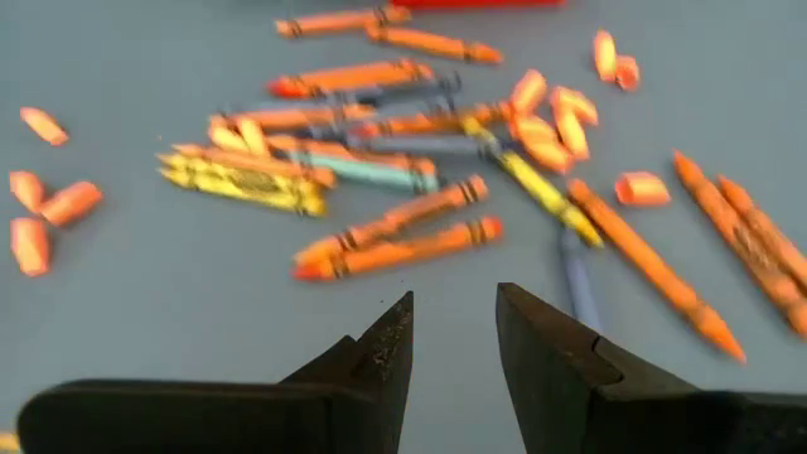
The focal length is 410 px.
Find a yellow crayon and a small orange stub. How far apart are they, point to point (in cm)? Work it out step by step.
Yellow crayon: pixel (307, 203), depth ≈ 19.2 cm
Small orange stub: pixel (639, 187), depth ≈ 18.4 cm
Offset in the image plane ≈ 15.2 cm
Depth offset = 19.2 − 18.4 = 0.8 cm
Distance = √(offset in the image plane² + depth offset²) = √(15.2² + 0.8²) = 15.2 cm
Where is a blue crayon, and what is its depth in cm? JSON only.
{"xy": [573, 250], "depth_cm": 16.9}
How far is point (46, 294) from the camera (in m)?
0.176
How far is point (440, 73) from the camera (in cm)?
25.1
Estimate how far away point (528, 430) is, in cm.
8.2
